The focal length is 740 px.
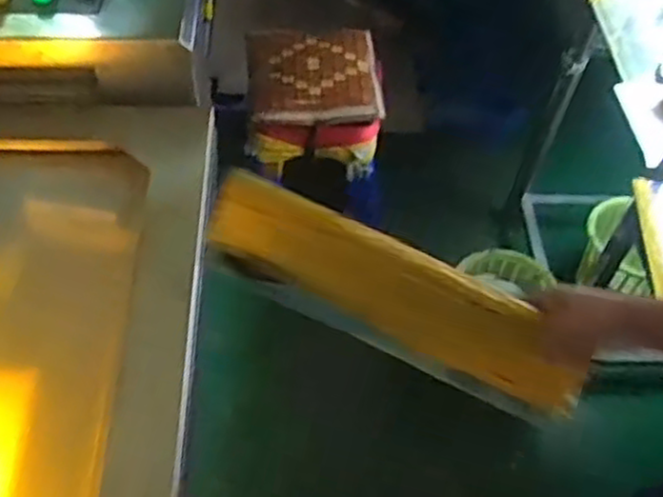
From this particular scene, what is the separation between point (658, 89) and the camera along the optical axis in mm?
1410

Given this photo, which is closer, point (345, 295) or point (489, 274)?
point (345, 295)

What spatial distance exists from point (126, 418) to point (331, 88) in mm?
1072

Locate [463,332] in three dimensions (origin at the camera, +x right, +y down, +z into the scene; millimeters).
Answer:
(132, 84, 740)

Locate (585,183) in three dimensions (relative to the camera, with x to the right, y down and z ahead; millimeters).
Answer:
(694, -178, 2032)

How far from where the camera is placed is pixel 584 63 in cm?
169.3

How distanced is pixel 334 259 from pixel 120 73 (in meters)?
0.479

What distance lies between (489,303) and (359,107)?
1.041 meters

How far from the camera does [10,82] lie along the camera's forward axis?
1.034 meters

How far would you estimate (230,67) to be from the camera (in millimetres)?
2327

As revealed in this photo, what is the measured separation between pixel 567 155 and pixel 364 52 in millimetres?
612

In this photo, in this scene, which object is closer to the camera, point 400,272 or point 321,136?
point 400,272

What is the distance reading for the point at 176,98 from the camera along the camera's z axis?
1044mm

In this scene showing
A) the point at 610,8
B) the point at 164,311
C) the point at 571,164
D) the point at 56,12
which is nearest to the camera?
the point at 164,311

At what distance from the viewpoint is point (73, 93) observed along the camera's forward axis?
103.7 centimetres

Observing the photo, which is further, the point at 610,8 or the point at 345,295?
the point at 610,8

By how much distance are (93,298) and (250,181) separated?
1.783 ft

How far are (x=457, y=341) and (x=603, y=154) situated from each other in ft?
4.488

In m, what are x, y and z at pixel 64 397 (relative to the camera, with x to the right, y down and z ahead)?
(-0.300, 0.168, 0.818)

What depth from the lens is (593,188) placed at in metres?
2.051

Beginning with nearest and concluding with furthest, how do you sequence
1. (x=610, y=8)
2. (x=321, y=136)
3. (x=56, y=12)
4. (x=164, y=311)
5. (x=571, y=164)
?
(x=164, y=311) → (x=56, y=12) → (x=610, y=8) → (x=321, y=136) → (x=571, y=164)

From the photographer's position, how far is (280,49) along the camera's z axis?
1.799 m

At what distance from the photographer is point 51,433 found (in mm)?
799
